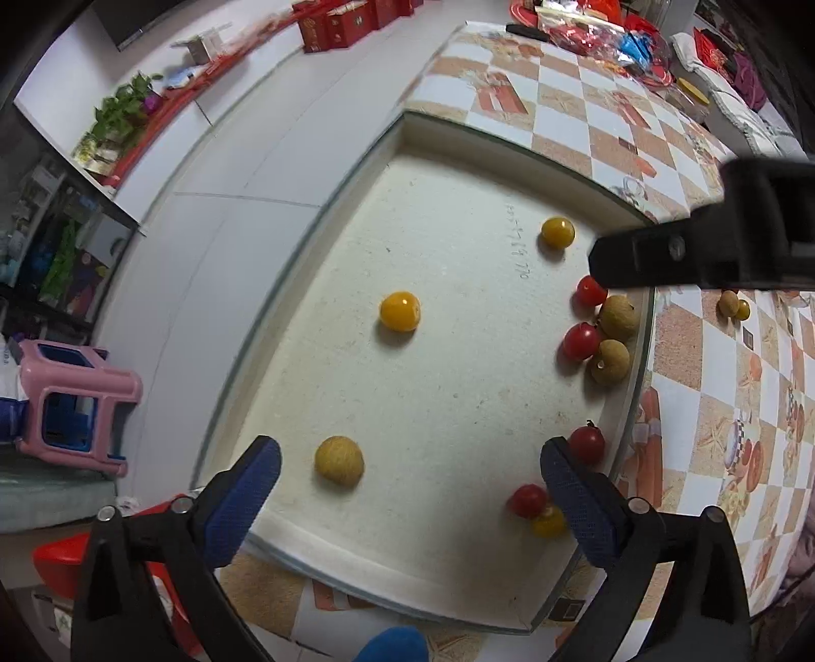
If the camera pans left, does the red cherry tomato at (581, 341) leave the frame later or earlier than whatever is at the centre right now? earlier
If this photo were cropped to just its left half, would most of the red cherry tomato at (581, 341) survive the crop? no
